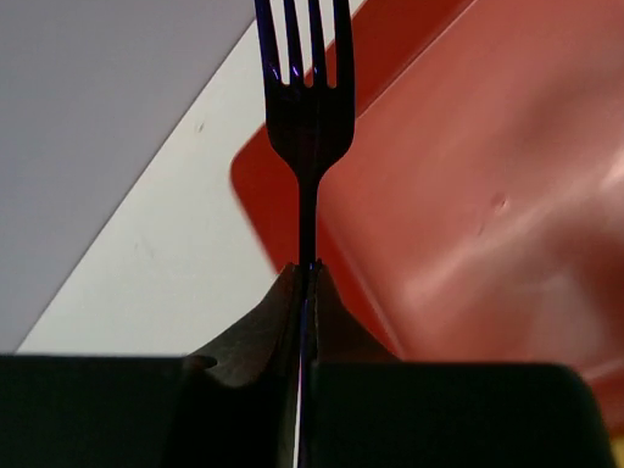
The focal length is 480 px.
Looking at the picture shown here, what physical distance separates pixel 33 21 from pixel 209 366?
273 millimetres

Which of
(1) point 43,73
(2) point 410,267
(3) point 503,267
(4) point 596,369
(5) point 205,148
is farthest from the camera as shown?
(5) point 205,148

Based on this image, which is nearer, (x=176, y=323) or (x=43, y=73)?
(x=43, y=73)

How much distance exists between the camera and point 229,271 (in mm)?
367

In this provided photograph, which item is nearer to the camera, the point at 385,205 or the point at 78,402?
the point at 78,402

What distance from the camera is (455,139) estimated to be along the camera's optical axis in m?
0.234

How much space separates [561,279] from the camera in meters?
0.207

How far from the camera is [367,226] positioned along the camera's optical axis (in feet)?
0.903

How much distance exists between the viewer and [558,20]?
19.7cm

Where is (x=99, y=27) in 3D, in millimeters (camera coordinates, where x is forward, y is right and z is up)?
(284, -127, 123)

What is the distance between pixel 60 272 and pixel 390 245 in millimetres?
442

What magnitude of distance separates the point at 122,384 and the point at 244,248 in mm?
322

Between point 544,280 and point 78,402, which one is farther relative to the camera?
point 544,280

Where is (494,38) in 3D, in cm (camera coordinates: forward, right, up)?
(21.5, 8.5, 9.1)

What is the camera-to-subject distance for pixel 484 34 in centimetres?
21.8

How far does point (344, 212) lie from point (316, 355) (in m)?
0.208

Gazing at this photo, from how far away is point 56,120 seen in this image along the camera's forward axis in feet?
1.111

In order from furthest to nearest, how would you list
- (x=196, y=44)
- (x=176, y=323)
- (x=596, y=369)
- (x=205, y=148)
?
(x=176, y=323), (x=205, y=148), (x=196, y=44), (x=596, y=369)

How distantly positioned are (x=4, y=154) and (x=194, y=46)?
0.519 feet

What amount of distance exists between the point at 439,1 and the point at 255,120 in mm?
156

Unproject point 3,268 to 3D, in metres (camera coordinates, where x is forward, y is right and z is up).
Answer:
(0.493, -0.314, -0.035)

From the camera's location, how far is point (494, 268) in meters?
0.227

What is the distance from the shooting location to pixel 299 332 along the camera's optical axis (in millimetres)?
95
